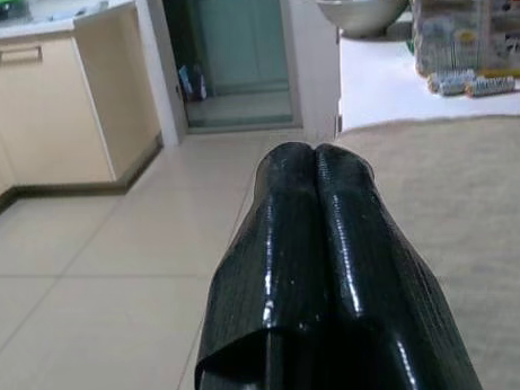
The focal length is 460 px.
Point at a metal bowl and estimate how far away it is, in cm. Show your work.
Pixel: (368, 18)
Edge pixels: (324, 14), (400, 14)
Apparent size = 400 − 324 = 76 px
Physical size ≈ 12.4 cm
Depth = focal length × physical size ÷ apparent size = 460 × 12.4 ÷ 76 = 75.1 cm
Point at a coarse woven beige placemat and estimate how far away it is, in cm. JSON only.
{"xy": [516, 215], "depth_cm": 26.0}
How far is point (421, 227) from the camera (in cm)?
26.0
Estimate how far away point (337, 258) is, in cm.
6.5
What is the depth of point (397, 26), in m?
0.79
